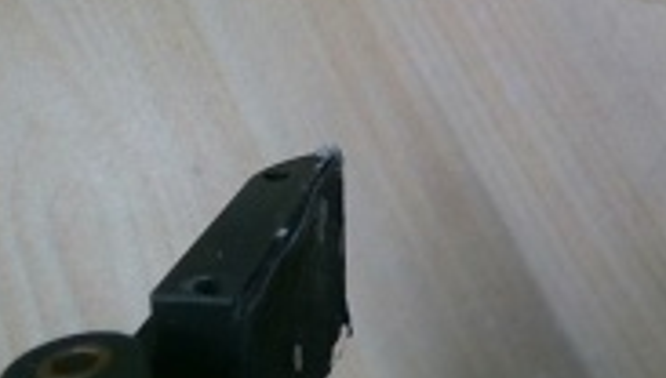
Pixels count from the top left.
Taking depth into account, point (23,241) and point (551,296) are 95 millimeters apart.
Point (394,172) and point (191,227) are 38 millimeters apart.
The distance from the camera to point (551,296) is 129 millimeters.
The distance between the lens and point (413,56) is 145 millimeters.
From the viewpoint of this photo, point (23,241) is 156 millimeters away.
